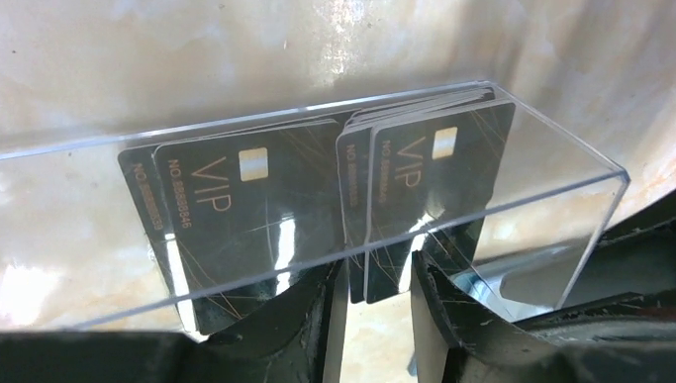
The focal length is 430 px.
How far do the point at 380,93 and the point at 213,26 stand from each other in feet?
0.18

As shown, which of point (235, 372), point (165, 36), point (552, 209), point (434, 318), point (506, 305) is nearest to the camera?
point (235, 372)

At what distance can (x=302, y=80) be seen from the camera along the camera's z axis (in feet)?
0.43

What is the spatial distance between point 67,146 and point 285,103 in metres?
0.06

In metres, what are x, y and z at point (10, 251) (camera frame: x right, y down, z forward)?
(-0.096, 0.018, 0.133)

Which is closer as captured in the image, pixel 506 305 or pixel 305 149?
pixel 305 149

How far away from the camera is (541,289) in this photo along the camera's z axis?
0.568ft

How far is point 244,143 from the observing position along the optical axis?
0.434 ft

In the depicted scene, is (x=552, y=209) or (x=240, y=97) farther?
(x=552, y=209)

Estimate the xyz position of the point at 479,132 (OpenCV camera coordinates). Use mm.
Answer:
(52, -22, 154)

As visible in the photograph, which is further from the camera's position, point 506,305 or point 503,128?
point 506,305

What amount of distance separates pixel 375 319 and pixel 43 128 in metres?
0.17

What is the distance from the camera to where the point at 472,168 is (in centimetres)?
15.8

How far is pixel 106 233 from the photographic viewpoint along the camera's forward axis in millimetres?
140

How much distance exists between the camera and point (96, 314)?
15.9cm

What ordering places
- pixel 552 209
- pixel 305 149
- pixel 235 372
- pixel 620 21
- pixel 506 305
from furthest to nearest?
pixel 552 209 > pixel 506 305 > pixel 620 21 > pixel 305 149 > pixel 235 372

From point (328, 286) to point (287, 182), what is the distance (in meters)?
0.04

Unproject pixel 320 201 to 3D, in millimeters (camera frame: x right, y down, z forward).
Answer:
(-6, 3, 145)

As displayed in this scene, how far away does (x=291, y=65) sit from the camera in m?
0.13

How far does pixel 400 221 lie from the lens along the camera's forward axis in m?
0.15

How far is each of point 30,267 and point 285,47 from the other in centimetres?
10.4

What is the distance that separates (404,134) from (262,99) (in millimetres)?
47

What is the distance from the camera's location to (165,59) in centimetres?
11.6
